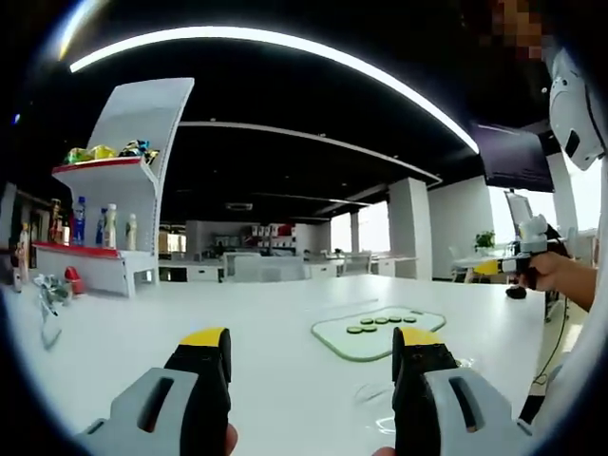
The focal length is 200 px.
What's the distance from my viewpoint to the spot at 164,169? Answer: 86.6cm or so.
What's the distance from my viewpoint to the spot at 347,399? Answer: 17.1cm or so.
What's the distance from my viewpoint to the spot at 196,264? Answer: 222.6cm or so.
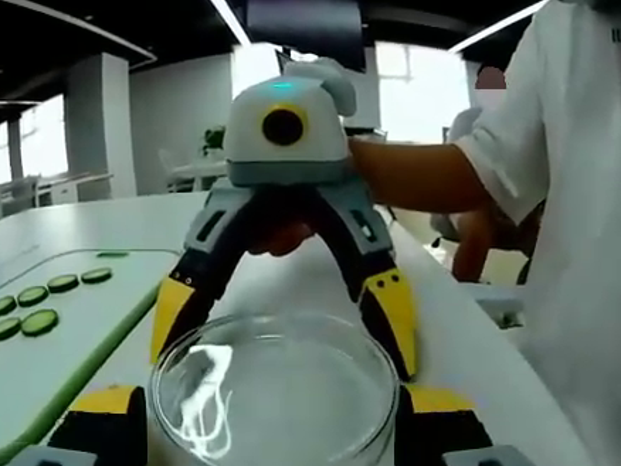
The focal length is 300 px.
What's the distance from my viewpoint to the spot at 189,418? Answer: 10.1cm or so.
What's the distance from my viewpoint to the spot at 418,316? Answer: 19.0cm or so.
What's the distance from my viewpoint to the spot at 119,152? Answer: 367.6cm or so.
